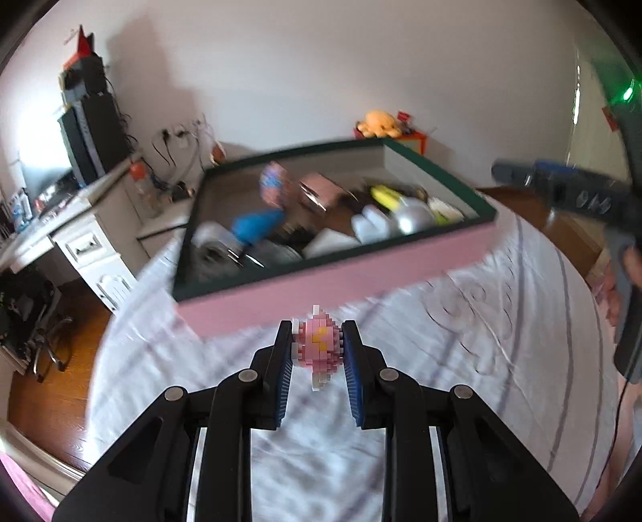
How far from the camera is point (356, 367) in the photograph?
80 millimetres

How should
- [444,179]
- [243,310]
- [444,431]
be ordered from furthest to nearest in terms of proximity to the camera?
[444,179] > [243,310] > [444,431]

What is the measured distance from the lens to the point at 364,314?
0.607 ft

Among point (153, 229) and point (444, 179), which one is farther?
point (153, 229)

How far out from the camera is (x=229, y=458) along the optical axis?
4.1 cm

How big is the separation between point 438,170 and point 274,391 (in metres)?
0.28

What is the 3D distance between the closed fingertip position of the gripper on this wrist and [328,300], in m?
0.06

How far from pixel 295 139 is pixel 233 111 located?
343 mm

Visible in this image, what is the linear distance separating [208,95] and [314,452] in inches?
49.38

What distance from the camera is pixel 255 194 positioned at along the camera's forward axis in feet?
1.08

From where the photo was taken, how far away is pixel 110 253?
69.1cm

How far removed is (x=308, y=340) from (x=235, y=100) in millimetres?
1184

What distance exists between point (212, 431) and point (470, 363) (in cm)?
16.7

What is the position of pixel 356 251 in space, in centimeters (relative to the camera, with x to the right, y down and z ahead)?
(2.8, -0.8, 16.1)

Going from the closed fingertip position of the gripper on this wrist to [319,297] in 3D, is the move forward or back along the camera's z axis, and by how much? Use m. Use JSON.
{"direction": "forward", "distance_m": 0.049}

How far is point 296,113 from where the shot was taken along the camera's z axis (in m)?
1.02

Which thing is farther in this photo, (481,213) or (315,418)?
(481,213)

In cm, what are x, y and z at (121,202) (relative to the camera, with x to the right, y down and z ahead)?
(-77.7, -24.9, 74.9)

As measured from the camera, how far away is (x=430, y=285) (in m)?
0.20

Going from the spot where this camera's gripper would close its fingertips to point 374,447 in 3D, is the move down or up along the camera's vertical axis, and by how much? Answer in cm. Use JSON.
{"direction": "down", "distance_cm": 7.2}

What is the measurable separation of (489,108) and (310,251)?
72.62 inches

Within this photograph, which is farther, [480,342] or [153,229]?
[153,229]

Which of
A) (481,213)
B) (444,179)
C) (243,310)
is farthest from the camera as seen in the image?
(444,179)

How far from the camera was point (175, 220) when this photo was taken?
34.68 inches

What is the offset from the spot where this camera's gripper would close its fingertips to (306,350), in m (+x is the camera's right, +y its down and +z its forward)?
(-0.004, 0.004, -0.024)

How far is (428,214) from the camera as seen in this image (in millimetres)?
178

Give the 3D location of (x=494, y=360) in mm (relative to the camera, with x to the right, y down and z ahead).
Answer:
(132, 71, 136)
